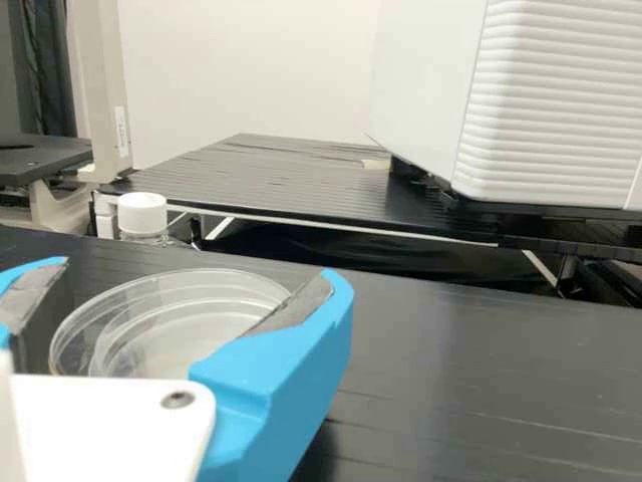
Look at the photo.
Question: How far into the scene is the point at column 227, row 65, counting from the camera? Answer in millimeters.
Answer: 1085

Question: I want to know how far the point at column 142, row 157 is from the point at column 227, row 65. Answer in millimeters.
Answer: 331

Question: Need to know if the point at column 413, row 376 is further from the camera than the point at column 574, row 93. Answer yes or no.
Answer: no

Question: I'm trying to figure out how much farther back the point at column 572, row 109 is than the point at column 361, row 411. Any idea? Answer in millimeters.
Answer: 158

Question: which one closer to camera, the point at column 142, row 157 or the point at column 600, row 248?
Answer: point at column 600, row 248

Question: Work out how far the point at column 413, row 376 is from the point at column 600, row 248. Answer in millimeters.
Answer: 305

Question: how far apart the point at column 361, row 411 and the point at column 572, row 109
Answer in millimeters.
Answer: 277

